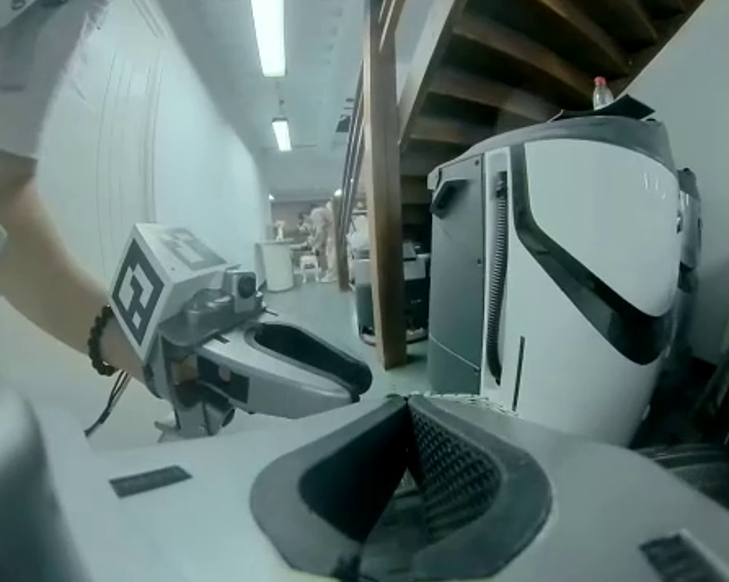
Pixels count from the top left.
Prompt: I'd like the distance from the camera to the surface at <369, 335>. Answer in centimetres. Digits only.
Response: 173.7

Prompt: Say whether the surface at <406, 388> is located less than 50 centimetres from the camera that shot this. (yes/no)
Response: no

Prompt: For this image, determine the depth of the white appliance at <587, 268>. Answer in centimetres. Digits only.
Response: 33.3

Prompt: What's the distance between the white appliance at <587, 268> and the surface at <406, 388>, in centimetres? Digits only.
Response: 107.5

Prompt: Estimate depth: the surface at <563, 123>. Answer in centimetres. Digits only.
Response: 32.9

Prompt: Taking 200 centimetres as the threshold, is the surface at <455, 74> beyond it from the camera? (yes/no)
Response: no

